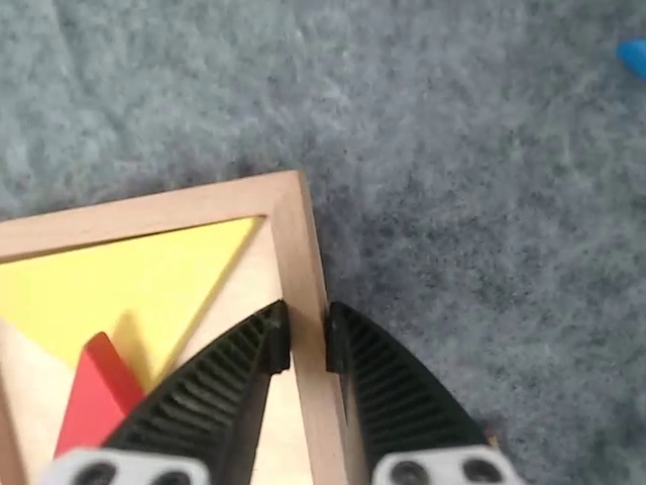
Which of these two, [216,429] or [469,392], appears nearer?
[216,429]

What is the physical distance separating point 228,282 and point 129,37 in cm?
8.1

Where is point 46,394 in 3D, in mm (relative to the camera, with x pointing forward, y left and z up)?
(151, 89, -51)

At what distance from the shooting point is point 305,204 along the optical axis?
124 millimetres

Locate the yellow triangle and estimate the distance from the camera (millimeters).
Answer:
(132,288), 132 millimeters

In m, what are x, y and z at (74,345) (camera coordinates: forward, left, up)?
(0.135, 0.072, -0.032)

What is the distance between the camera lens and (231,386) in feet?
0.308

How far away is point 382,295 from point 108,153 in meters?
0.096

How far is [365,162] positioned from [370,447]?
8.2 centimetres

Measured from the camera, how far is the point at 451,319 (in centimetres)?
13.8

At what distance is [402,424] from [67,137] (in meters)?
0.130

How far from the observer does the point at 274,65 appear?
0.137 m

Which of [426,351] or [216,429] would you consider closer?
[216,429]

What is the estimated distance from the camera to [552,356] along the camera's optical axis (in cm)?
13.6

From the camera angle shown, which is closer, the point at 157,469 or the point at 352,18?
the point at 157,469

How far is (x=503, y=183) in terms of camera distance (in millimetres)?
134

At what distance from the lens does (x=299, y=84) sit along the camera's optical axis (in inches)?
5.40

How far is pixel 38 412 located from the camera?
0.497ft
